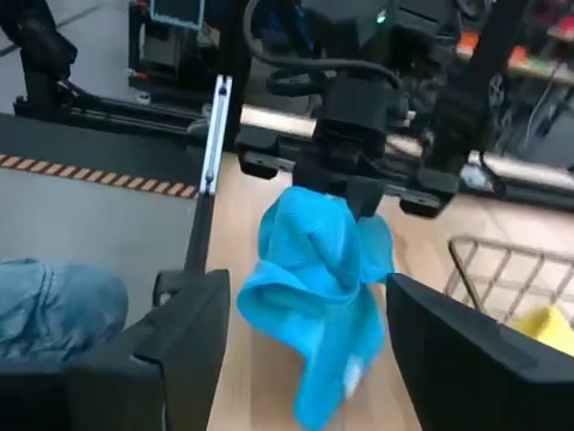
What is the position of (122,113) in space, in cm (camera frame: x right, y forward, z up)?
(-23.7, 54.9, 14.7)

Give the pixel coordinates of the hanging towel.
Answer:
(321, 281)

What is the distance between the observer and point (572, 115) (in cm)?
362.7

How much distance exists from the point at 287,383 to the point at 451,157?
452 mm

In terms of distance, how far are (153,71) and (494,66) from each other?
237.8 cm

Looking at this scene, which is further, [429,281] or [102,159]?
[102,159]

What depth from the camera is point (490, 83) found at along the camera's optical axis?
540mm

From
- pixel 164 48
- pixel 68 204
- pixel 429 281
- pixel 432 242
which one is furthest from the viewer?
pixel 164 48

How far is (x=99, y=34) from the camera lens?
330.1cm

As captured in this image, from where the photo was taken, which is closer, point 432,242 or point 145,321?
point 145,321

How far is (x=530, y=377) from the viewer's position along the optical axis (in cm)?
5.7

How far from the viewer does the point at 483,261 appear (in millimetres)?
502

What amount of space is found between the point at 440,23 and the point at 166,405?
388 millimetres

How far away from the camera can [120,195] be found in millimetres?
1738

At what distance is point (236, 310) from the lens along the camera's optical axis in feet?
1.12

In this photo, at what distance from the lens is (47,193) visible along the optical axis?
5.340 feet

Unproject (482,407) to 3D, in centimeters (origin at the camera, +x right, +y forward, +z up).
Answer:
(3.3, 6.5, -3.2)

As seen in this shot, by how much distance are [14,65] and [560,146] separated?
14.858 feet
